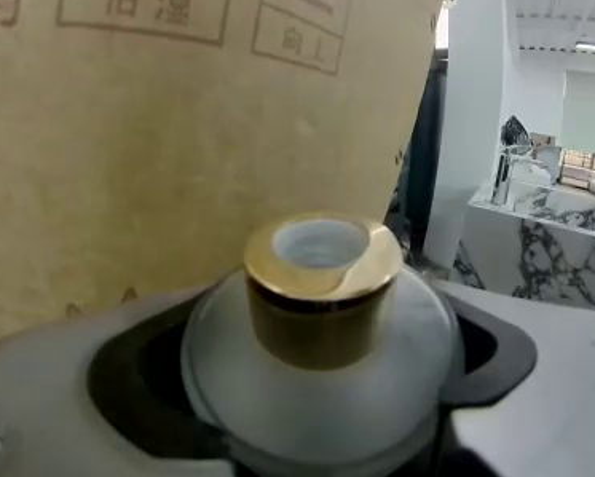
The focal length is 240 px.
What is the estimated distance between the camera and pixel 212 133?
0.269ft

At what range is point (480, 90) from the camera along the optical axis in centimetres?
72.0

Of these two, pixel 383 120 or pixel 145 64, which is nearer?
pixel 145 64

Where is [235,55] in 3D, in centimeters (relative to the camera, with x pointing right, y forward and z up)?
(-2.4, 6.8, 6.3)

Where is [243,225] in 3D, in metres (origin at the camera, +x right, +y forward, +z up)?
(-0.026, 0.118, 0.006)

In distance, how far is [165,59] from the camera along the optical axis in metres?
0.057

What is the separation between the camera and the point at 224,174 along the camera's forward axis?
0.313 ft

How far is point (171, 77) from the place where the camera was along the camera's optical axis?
2.42 inches

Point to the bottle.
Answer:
[319,362]

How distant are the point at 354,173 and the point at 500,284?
59.9 centimetres

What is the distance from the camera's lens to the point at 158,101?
6.4 centimetres

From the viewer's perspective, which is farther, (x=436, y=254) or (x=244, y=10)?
(x=436, y=254)

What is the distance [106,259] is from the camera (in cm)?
8.2

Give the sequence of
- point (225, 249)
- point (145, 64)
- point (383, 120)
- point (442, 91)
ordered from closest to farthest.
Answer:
1. point (145, 64)
2. point (225, 249)
3. point (383, 120)
4. point (442, 91)

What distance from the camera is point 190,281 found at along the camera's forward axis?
115 millimetres

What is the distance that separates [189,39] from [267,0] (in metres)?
0.034

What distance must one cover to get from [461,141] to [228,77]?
45.90 inches
